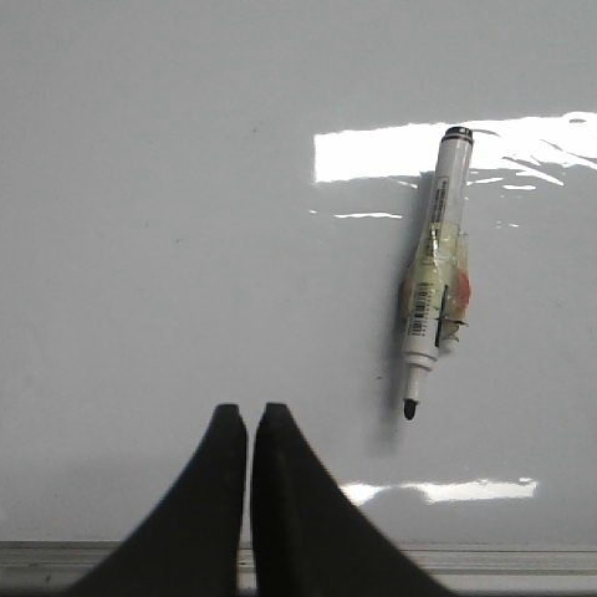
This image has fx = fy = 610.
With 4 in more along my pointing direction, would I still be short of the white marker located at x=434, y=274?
yes
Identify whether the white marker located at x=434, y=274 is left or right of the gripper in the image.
right
